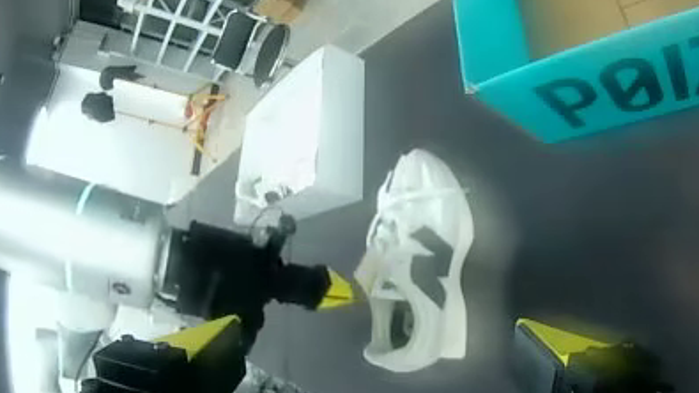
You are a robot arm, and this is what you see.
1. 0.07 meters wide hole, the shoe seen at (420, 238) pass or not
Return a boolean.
False
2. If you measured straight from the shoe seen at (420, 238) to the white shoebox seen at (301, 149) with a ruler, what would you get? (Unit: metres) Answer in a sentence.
The distance is about 0.459 meters.
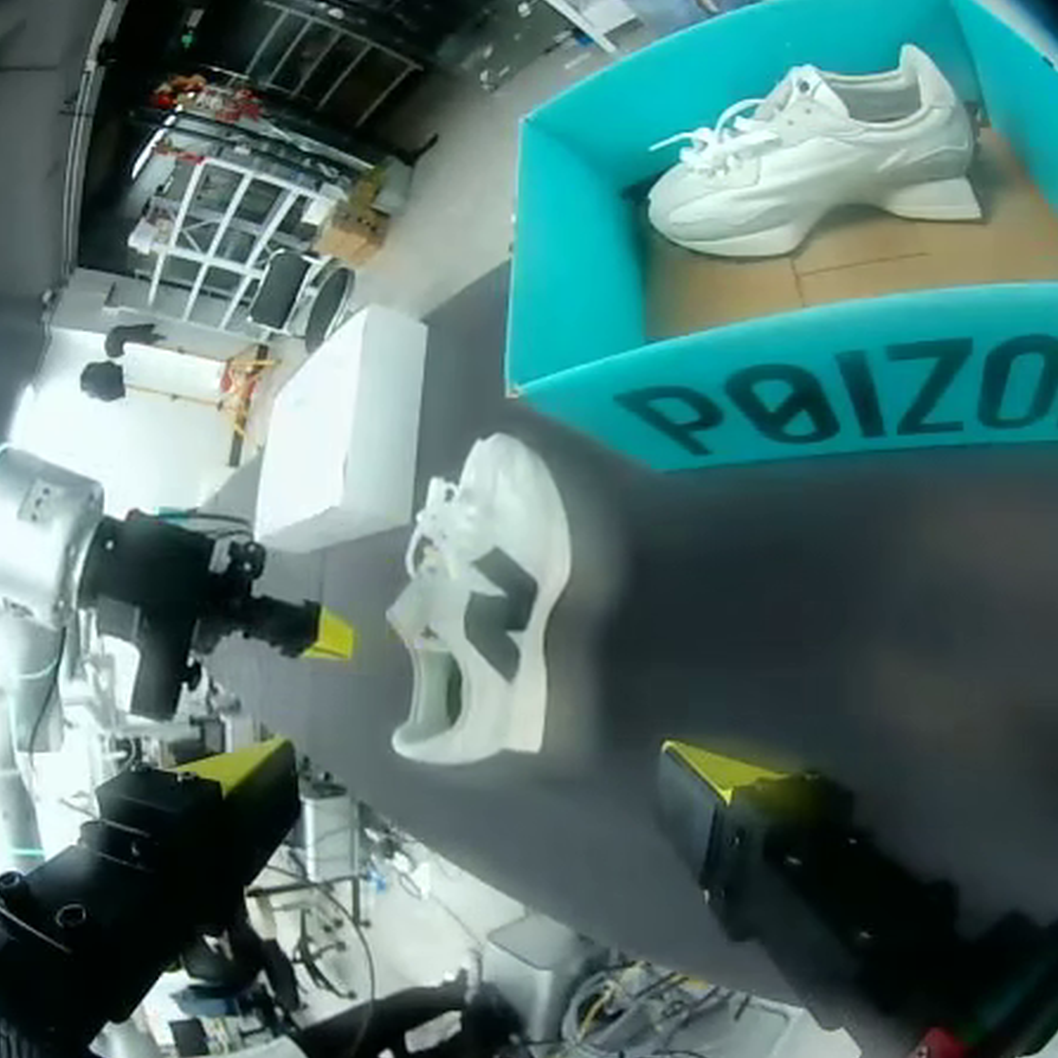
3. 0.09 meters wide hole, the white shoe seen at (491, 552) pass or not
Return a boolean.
False
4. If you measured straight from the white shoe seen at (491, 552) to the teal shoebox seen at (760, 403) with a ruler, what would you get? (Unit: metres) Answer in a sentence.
The distance is about 0.239 meters.
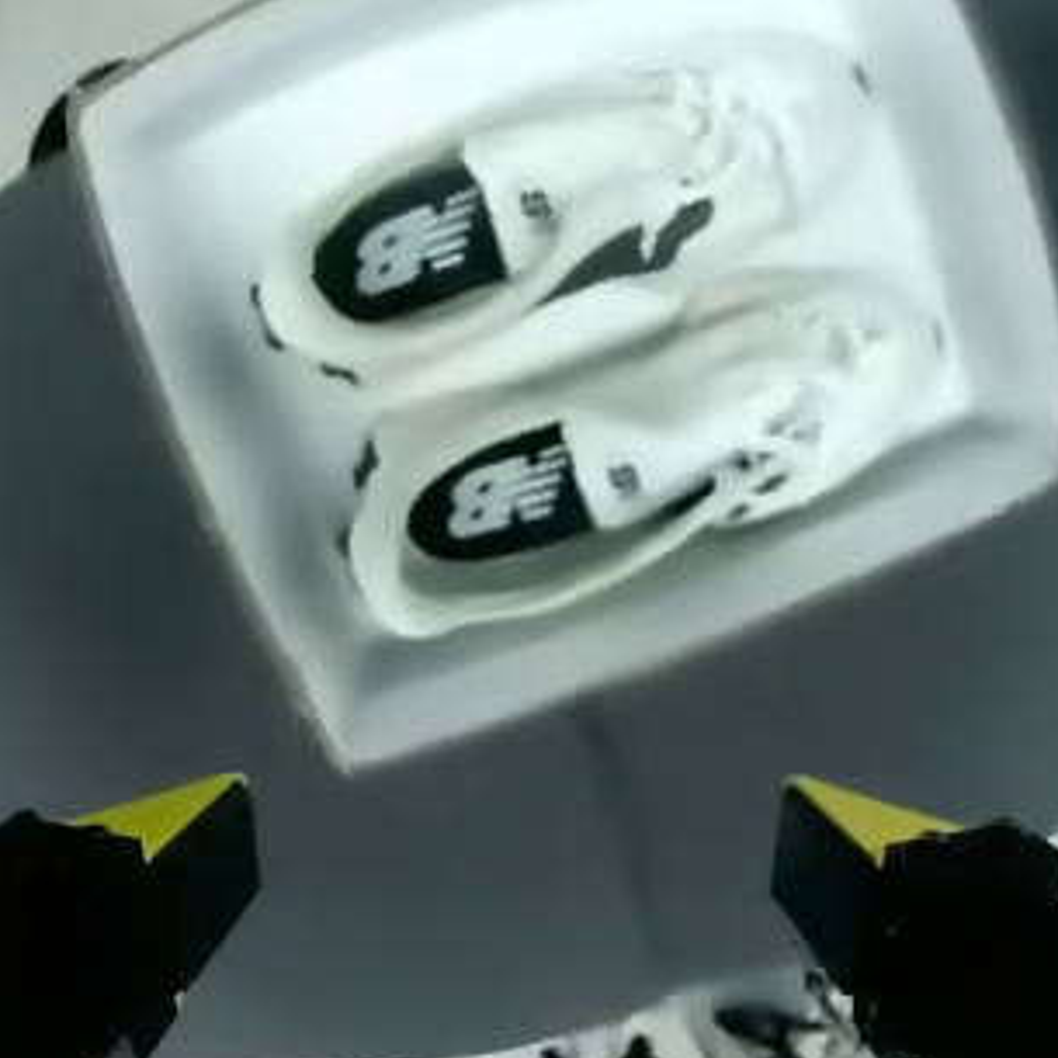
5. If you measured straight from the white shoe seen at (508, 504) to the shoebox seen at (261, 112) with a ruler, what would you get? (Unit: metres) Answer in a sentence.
The distance is about 0.222 meters.
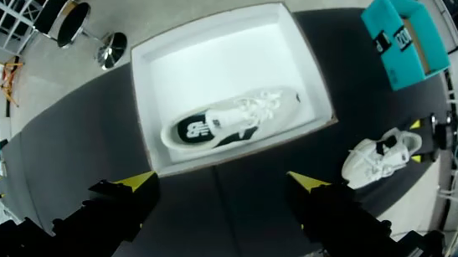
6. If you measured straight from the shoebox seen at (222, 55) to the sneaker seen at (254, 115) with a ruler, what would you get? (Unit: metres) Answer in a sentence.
The distance is about 0.191 meters.
